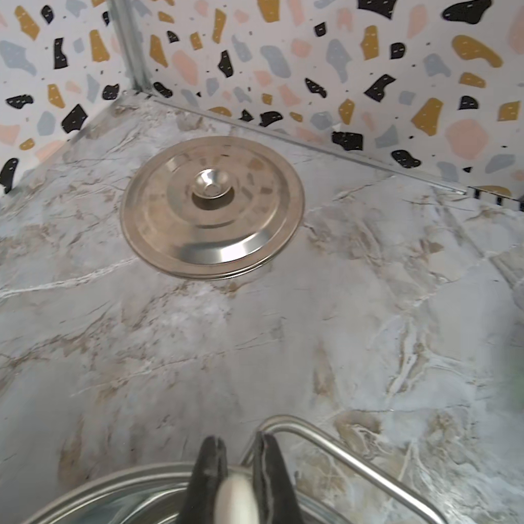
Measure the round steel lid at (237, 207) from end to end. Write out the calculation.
Physical size ≈ 25.7 cm
Opposite edges: (121, 207), (303, 207)
Size in pixels = 303 - 121 = 182 px
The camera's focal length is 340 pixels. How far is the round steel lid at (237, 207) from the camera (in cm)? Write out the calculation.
Depth = focal length * physical size / size in pixels = 340 * 25.7 / 182 = 48.0 cm
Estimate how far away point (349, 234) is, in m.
0.45
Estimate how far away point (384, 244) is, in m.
0.44
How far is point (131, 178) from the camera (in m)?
0.53
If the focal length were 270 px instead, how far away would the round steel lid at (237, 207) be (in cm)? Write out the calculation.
Depth = focal length * physical size / size in pixels = 270 * 25.7 / 182 = 38.1 cm
